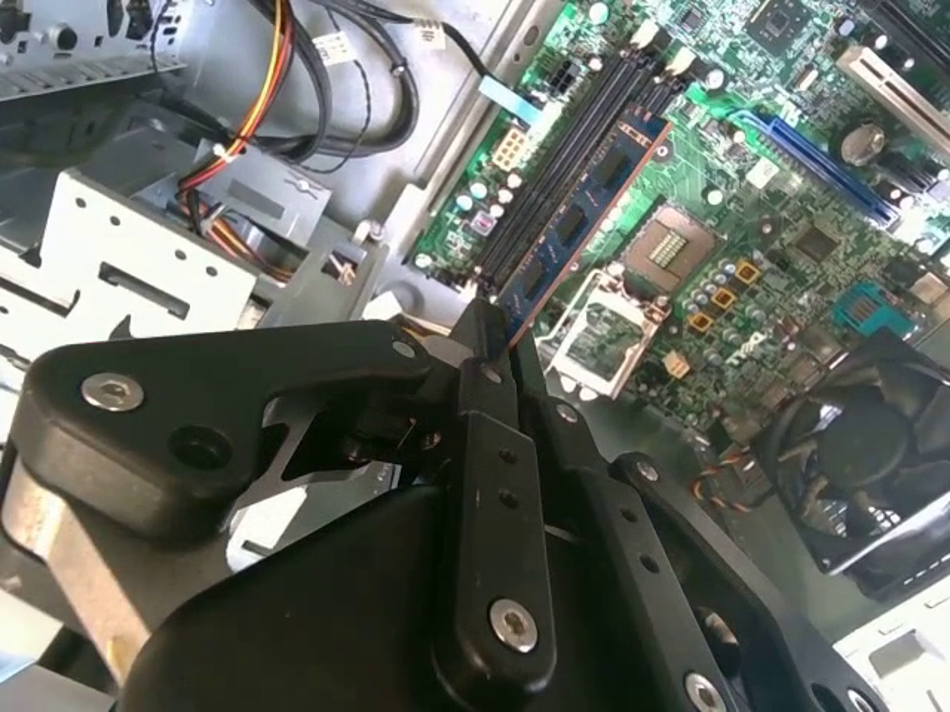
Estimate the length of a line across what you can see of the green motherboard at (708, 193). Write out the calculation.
True size ≈ 25.1 cm
Endpoints: (524, 76), (923, 330)
Size in pixels = √((923 − 524)² + (330 − 76)²) = 473 px
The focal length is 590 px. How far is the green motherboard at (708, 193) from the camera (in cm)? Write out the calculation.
Depth = focal length × true size ÷ size in pixels = 590 × 25.1 ÷ 473 = 31.3 cm
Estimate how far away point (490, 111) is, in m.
0.30
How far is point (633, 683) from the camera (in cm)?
6.5
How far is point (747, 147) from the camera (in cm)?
29.7
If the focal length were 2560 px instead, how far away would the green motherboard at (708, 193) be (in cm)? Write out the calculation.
Depth = focal length × true size ÷ size in pixels = 2560 × 25.1 ÷ 473 = 135.8 cm
